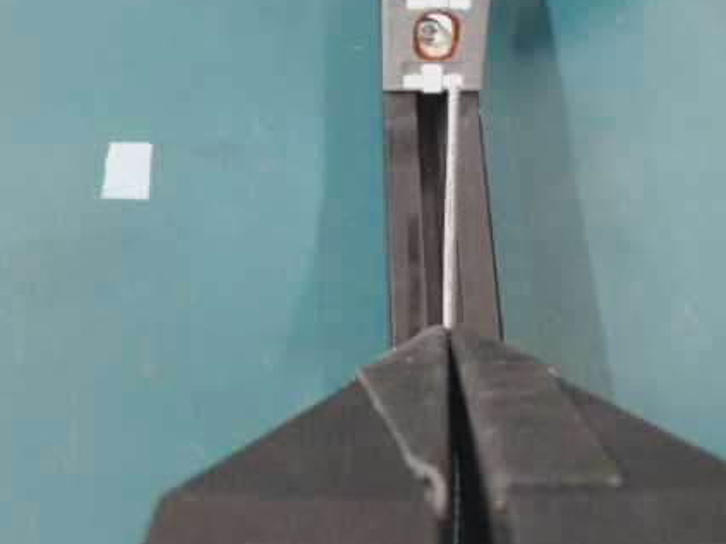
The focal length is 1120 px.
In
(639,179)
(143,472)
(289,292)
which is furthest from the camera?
(639,179)

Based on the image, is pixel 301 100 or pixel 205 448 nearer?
pixel 205 448

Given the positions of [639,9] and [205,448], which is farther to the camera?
[639,9]

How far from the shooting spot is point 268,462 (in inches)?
3.99

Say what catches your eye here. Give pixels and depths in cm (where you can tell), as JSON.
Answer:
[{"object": "thin pale wire", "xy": [450, 206]}, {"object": "fitting", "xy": [436, 36], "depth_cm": 21.8}]

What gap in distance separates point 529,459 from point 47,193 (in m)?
0.188

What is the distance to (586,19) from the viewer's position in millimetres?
301

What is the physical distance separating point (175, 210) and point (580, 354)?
0.098 meters

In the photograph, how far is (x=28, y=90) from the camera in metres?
0.283

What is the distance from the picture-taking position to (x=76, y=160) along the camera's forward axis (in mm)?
269

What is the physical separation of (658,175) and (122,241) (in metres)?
0.127

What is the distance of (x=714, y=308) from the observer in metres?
0.244

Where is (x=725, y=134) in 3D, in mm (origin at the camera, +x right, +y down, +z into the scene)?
(90, -34, 275)

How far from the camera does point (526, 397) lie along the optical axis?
12.0 cm

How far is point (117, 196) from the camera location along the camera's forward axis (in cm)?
26.2

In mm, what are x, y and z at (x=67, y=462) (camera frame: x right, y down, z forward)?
(-58, 38, 221)

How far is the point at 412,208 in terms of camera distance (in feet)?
0.692

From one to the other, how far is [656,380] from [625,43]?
105 millimetres
